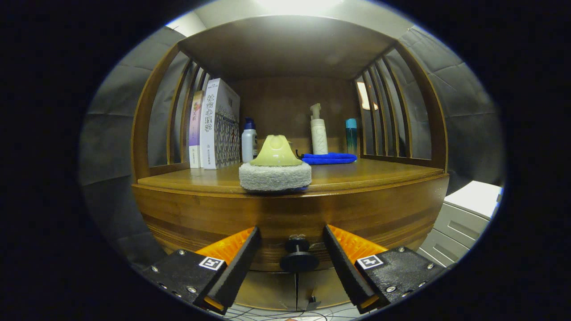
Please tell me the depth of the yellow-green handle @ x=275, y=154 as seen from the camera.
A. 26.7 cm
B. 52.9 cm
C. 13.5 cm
C
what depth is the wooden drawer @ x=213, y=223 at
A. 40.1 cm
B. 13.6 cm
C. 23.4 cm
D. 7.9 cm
B
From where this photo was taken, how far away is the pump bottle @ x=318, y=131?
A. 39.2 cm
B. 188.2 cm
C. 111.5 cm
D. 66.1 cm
A
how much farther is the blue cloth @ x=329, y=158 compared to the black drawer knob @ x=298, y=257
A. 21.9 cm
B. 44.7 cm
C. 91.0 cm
A
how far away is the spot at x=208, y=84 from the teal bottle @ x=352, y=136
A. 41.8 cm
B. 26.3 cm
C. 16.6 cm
A
